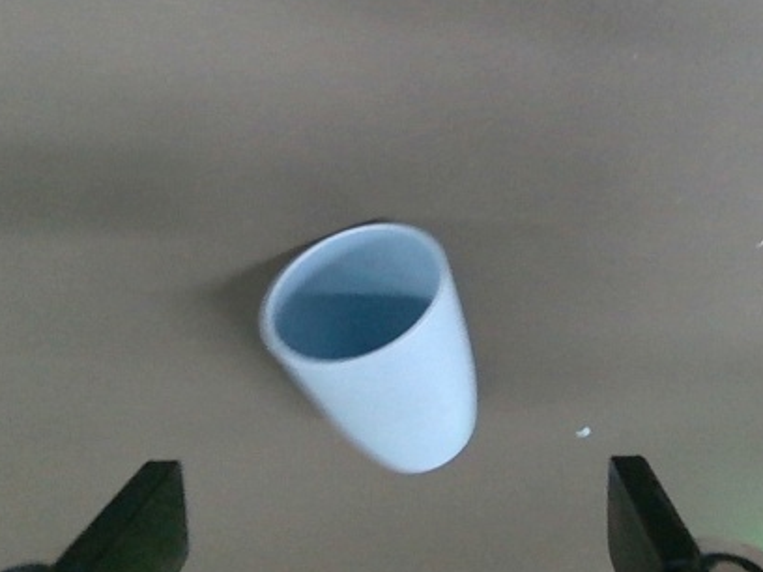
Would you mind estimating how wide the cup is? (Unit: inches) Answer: 3
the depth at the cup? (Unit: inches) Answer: 14
